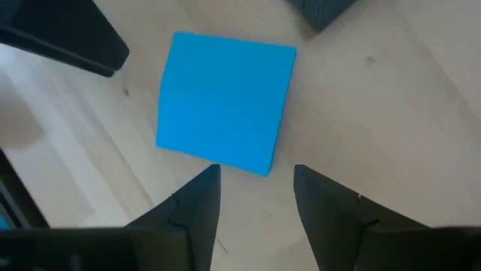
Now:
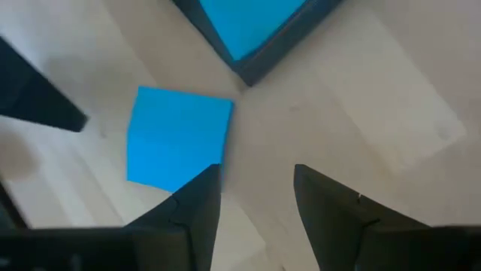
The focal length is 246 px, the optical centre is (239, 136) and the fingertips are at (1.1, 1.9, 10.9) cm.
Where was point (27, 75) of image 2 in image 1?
out of view
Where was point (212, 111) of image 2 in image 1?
[271, 61]
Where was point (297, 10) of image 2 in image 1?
out of view
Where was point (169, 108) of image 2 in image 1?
[214, 57]
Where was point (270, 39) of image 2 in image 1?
out of view
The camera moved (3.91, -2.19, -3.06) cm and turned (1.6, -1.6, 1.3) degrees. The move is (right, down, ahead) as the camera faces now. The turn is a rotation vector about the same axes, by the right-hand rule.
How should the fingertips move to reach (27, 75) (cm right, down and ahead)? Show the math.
Same point in image 1: out of view, so can't triangulate
Depth by eye: about 12.7 cm
Right of the camera: about -11.1 cm
Down from the camera: about -3.2 cm
From the fingertips = (right, down, depth) - fingertips = (-11.1, -3.2, 12.7) - (1.1, 1.9, 10.9) = (-12.2, -5.1, 1.8) cm
Would the fingertips close on that exact spot? no
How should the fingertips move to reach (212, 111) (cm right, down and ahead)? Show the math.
Same point in image 1: (271, 61)
Lens distortion: small
Without the rotation = (271, 61) rotated by (-1.6, 1.6, -1.3) degrees = (276, 67)
Shift in x = 276 - 212 = 64 px
Pixels from centre = 276 - 239 = 37 px
Depth = (focal length * move right - pixels from centre * move ahead) / shift = (246 * 3.91 - 37 * (-3.06)) / 64 = (961.86 - (-113.22)) / 64 = 1075.08 / 64 = 16.8 cm
Right of the camera = (x - centre x) * depth / focal length = (212 - 239) * 16.8 / 246 = -1.8 cm
Down from the camera = (y - centre y) * depth / focal length = (111 - 136) * 16.8 / 246 = -1.7 cm
From the fingertips = (right, down, depth) - fingertips = (-1.8, -1.7, 16.8) - (1.1, 1.9, 10.9) = (-2.9, -3.6, 5.9) cm
Would the fingertips close on that exact spot? no
